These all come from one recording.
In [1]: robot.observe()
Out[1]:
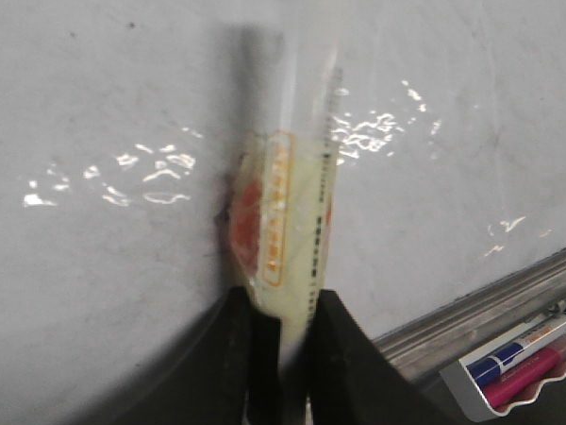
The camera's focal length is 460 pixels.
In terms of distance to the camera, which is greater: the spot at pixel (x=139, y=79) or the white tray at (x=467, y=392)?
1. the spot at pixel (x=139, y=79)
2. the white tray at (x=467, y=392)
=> 2.
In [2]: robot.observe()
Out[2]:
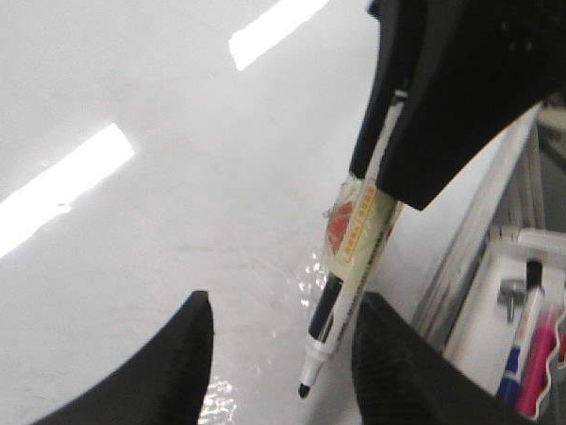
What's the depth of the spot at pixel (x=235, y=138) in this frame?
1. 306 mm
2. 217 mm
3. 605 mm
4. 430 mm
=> 1.
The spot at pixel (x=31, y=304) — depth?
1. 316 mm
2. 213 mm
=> 2.
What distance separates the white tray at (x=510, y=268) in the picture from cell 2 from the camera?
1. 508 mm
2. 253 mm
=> 1.
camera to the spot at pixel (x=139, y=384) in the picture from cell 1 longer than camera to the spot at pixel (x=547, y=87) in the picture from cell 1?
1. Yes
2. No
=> 2.
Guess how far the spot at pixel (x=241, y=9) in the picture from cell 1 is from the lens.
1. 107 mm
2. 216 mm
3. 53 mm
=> 1.
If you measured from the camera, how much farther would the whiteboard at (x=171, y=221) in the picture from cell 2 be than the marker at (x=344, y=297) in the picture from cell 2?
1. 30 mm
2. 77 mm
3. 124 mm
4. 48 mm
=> 2.
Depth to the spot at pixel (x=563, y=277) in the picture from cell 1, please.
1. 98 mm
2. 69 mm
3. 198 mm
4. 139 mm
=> 3.
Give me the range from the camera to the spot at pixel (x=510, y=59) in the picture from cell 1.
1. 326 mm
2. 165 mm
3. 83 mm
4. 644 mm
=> 2.
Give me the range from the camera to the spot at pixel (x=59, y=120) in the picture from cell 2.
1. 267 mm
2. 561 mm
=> 1.
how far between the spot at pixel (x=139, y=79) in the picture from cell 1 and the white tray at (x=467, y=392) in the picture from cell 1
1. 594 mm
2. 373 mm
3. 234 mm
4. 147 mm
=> 4.
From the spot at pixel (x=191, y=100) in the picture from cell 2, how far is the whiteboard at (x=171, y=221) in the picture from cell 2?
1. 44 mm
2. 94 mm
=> 2.
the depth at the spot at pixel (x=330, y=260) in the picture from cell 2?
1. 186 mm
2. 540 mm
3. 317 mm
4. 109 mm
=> 1.
